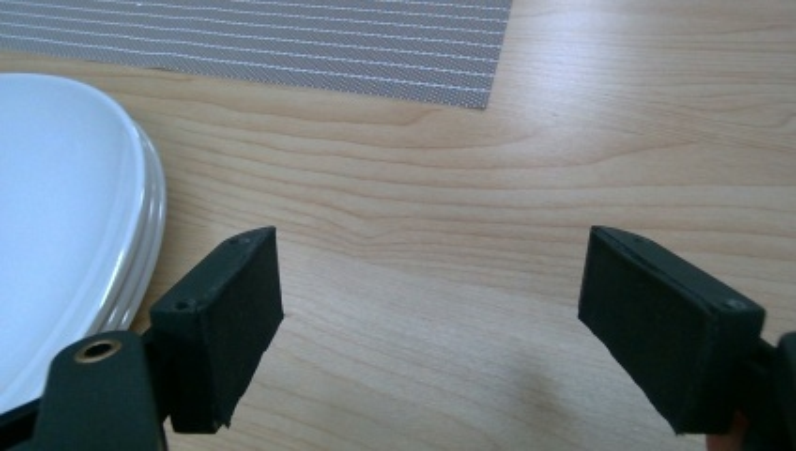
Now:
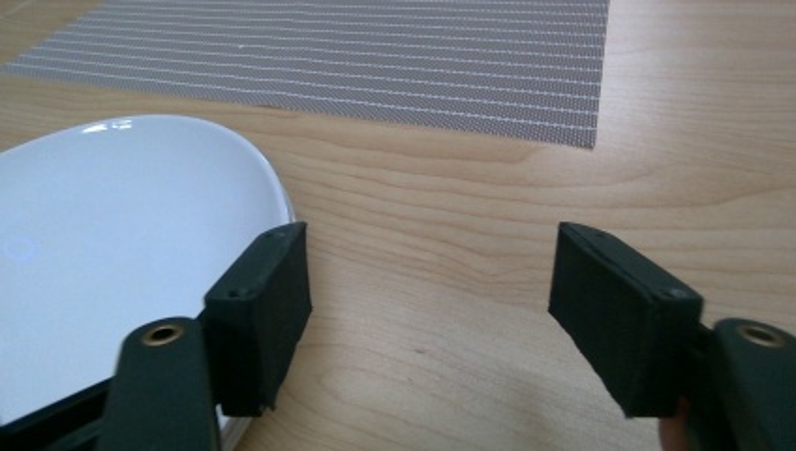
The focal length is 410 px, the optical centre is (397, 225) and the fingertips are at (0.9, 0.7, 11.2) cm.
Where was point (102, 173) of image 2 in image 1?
out of view
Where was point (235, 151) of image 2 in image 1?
[99, 113]
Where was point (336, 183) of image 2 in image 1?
[224, 148]
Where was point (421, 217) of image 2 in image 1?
[305, 181]
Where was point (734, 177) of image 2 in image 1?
[612, 138]
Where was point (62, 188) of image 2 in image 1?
out of view
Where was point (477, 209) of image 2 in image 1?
[362, 172]
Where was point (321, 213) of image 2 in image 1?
[205, 179]
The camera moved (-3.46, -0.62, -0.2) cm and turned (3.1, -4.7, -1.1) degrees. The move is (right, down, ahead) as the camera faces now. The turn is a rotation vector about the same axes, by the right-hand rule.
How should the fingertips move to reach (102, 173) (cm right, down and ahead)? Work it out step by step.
Same point in image 1: out of view, so can't triangulate
Depth by eye ≈ 19.7 cm
Right of the camera = (x − centre x) × depth ÷ focal length = (102 − 397) × 19.7 ÷ 410 = -14.2 cm
Down from the camera = (y − centre y) × depth ÷ focal length = (173 − 225) × 19.7 ÷ 410 = -2.5 cm
Offset = (right, down, depth) − fingertips = (-14.2, -2.5, 19.7) − (0.9, 0.7, 11.2) = (-15.1, -3.2, 8.5) cm
Would the fingertips close on that exact spot? no
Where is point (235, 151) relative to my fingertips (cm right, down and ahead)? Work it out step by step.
Same point in image 1: (99, 113)
Lens distortion: small
With the camera's turn undone = (99, 113) rotated by (-3.1, 4.7, 1.1) degrees = (153, 137)
Shift in x = 153 − 235 = -82 px
Pixels from centre = 153 − 397 = -244 px
Depth = (focal length × move right − pixels from centre × move ahead) ÷ shift = (410 × (-3.46) − (-244) × (-0.2)) ÷ (-82) = (-1418.6 − 48.8) ÷ (-82) = -1467.4 ÷ (-82) = 17.9 cm
Right of the camera = (x − centre x) × depth ÷ focal length = (235 − 397) × 17.9 ÷ 410 = -7.1 cm
Down from the camera = (y − centre y) × depth ÷ focal length = (151 − 225) × 17.9 ÷ 410 = -3.2 cm
Offset = (right, down, depth) − fingertips = (-7.1, -3.2, 17.9) − (0.9, 0.7, 11.2) = (-8.0, -3.9, 6.7) cm
Would the fingertips close on that exact spot? no
